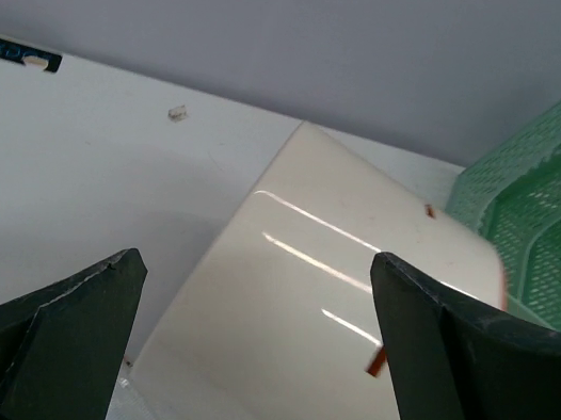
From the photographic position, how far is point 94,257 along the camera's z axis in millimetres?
420

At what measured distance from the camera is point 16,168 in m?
0.432

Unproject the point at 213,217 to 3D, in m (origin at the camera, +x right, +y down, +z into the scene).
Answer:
(-0.079, 0.010, 0.496)

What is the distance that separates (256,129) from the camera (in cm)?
59.1

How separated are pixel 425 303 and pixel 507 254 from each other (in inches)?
24.62

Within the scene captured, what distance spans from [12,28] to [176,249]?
339mm

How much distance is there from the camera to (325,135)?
29.5cm

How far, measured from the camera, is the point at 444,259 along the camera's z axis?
10.14 inches

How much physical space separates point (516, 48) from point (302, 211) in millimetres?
474

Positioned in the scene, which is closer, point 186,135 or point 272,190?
point 272,190

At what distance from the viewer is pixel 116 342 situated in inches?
4.91

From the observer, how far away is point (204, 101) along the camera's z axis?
1.893 ft

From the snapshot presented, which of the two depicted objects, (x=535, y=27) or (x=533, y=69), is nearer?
(x=535, y=27)

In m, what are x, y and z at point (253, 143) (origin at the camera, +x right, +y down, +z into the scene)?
(-0.038, -0.091, 0.576)

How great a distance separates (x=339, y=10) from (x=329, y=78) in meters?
0.104

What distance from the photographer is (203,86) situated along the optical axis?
590 millimetres

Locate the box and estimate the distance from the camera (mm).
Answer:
(332,305), 221 mm

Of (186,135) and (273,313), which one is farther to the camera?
(186,135)
